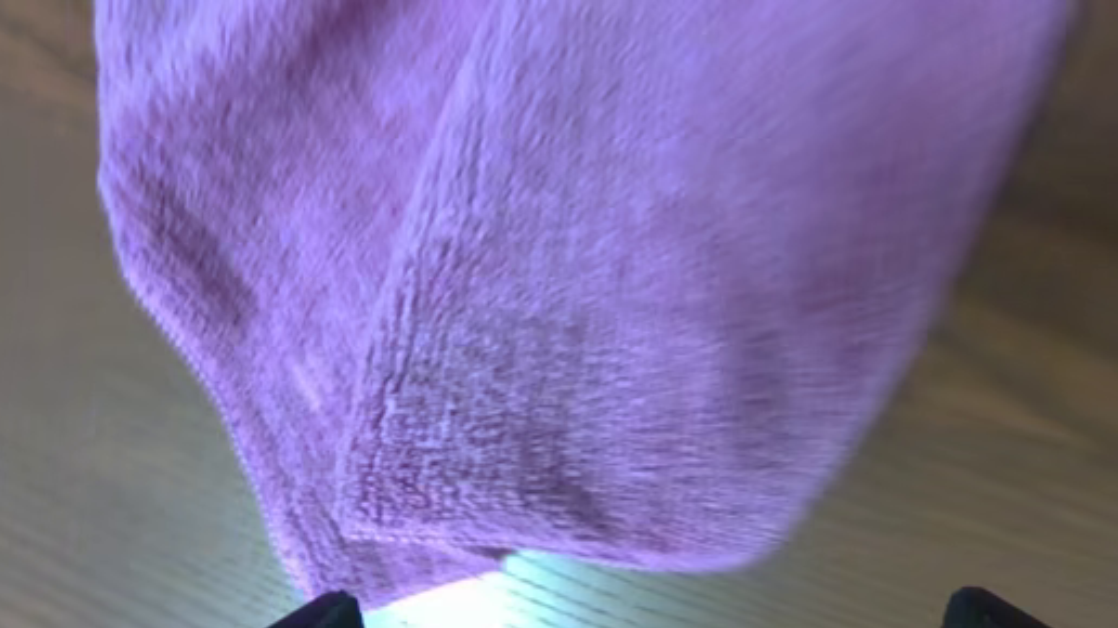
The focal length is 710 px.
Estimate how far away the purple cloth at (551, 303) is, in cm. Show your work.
Real size ≈ 23.0 cm
Edges: (144, 303), (937, 303)
Apparent size = 937 − 144 = 793 px
Depth = focal length × real size / apparent size = 710 × 23.0 / 793 = 20.6 cm
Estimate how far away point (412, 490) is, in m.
0.203
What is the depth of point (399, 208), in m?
0.198
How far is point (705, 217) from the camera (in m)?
0.186
